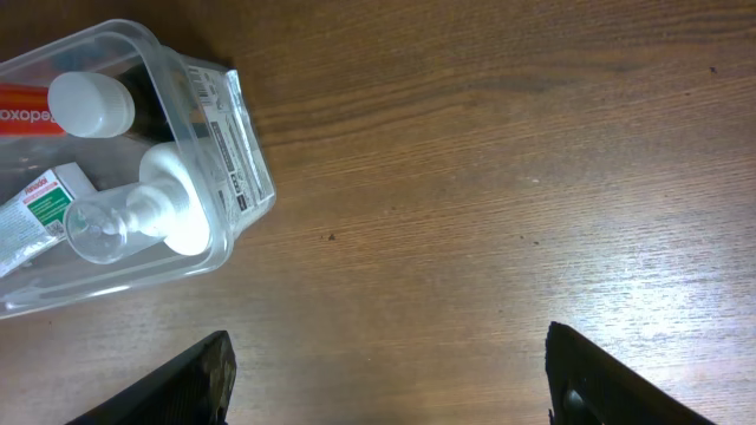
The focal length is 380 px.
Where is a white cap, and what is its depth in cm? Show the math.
Location: (90, 102)
Edge pixels: (90, 73), (90, 137)
Apparent size = 137 − 73 = 64 px
Physical size ≈ 2.9 cm
Distance from the camera = focal length × physical size ÷ apparent size = 380 × 2.9 ÷ 64 = 17.2 cm
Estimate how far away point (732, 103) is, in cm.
23.5
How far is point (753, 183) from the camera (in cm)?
24.5
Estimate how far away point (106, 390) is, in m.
0.389
